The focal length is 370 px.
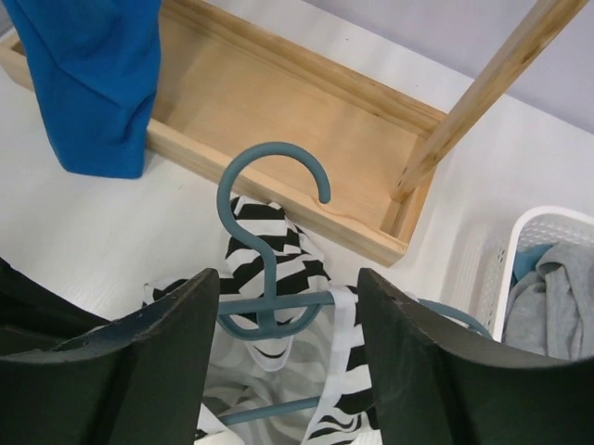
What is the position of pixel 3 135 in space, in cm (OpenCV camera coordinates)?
(-37.8, -11.6, 46.3)

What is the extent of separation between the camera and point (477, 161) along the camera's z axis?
1.837ft

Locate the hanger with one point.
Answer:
[251, 305]

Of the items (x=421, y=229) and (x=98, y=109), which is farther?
(x=421, y=229)

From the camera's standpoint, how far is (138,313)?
0.096m

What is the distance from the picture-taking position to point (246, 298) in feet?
1.278

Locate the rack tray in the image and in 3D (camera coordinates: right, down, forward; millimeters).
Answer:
(306, 120), at (14, -154, 536)

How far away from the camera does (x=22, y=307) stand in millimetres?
163

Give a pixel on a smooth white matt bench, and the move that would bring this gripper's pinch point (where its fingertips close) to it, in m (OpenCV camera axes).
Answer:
(83, 222), offset (-0.252, -0.023, 0.285)

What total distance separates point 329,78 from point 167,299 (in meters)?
0.504

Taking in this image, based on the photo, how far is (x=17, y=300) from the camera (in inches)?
6.29

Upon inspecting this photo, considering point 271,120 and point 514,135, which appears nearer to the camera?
point 271,120

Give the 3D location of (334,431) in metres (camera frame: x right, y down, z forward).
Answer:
(0.029, 0.158, 0.277)

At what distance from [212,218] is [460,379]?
0.423 m

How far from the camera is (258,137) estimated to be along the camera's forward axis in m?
0.512

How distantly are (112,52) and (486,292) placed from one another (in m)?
0.525

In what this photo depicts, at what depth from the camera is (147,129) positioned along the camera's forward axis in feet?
1.439

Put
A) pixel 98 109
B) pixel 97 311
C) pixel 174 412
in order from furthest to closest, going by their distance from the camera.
pixel 98 109, pixel 97 311, pixel 174 412

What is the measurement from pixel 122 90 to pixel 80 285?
8.95 inches

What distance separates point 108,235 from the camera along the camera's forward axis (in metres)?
0.432
